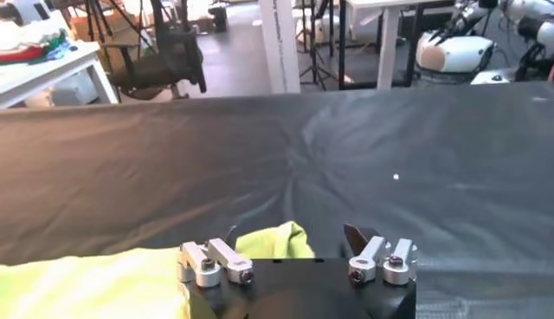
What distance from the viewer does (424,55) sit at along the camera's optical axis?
7.734ft

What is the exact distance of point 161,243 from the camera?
254 mm

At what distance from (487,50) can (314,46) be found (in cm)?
134.3

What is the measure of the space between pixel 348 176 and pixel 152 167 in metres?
0.232

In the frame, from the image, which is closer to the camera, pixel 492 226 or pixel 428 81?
pixel 492 226

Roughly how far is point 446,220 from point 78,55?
1.179 metres

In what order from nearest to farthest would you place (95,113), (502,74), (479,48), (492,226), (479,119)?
(492,226), (479,119), (95,113), (502,74), (479,48)

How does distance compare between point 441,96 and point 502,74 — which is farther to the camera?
point 502,74

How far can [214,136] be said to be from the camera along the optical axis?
389mm

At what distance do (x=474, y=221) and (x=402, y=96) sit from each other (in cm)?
23.9

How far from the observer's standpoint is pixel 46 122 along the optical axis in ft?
1.599

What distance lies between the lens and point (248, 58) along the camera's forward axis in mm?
3350

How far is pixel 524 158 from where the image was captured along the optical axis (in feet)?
0.950

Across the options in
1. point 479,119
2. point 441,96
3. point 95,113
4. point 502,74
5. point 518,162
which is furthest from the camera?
point 502,74

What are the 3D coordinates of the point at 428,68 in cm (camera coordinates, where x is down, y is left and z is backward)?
(-79.8, -126.0, -237.1)

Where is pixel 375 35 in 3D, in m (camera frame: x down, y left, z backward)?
(-1.420, -1.064, -3.121)

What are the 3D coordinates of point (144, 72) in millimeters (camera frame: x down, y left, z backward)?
(-551, 807, -1700)

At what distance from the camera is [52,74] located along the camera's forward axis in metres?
0.880

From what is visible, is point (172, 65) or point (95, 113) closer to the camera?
point (95, 113)

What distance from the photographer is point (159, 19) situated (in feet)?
5.241

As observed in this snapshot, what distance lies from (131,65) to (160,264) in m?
1.738

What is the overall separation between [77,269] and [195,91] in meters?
2.508

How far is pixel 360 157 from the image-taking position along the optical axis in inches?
12.58
